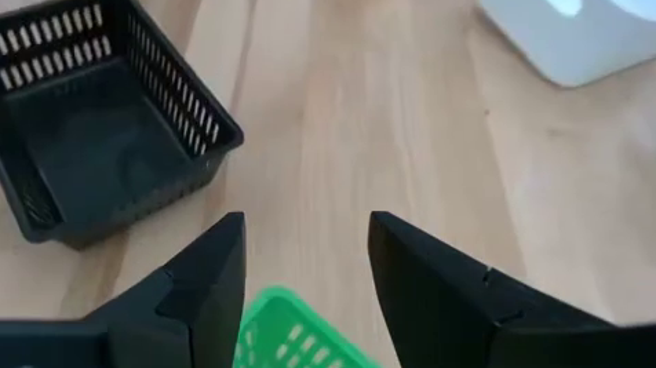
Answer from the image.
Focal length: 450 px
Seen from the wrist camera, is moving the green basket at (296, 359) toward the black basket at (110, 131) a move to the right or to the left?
Left.
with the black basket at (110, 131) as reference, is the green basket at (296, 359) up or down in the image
Down.
